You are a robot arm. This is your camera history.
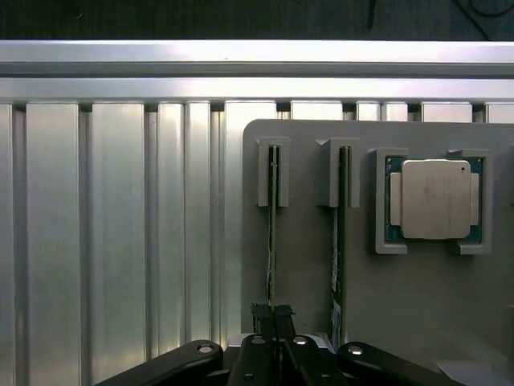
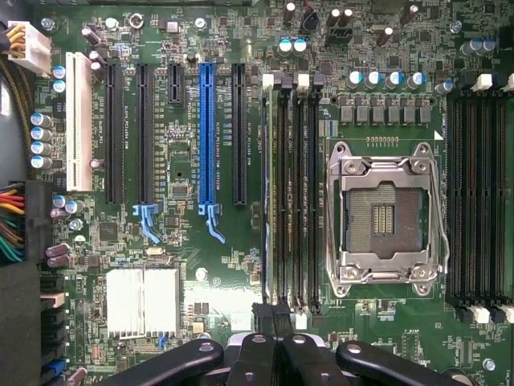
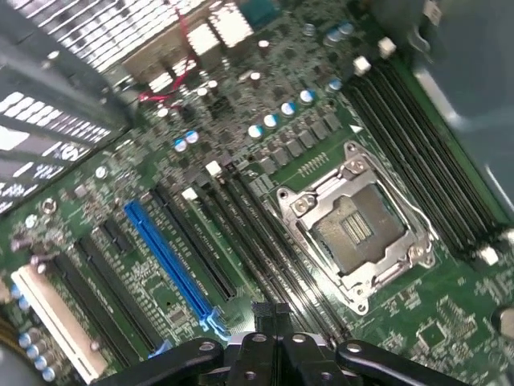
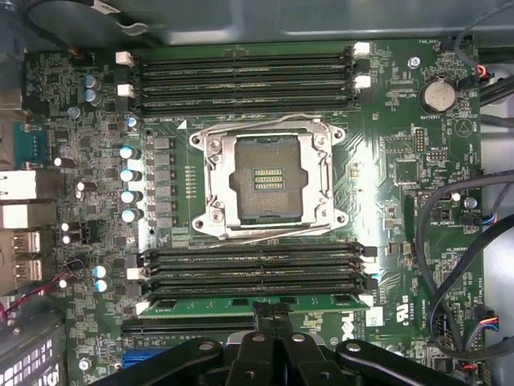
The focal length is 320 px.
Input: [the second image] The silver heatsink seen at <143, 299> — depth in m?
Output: 0.201 metres.
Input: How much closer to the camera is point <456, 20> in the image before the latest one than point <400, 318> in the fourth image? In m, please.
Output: 0.049 metres.
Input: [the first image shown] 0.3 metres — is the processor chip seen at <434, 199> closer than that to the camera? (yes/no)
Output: Yes.
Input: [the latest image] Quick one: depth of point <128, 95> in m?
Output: 0.194 metres.
